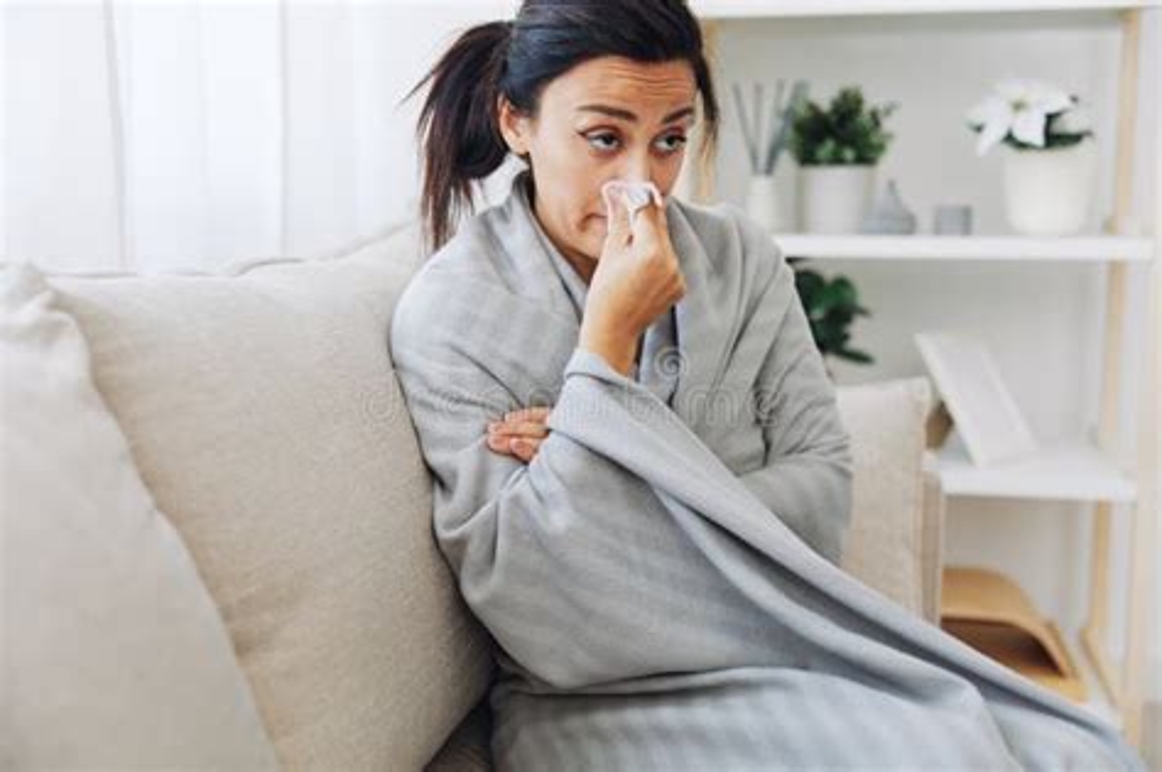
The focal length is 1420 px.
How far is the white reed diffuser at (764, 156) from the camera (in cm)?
230.5
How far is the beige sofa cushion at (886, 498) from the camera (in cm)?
152.1
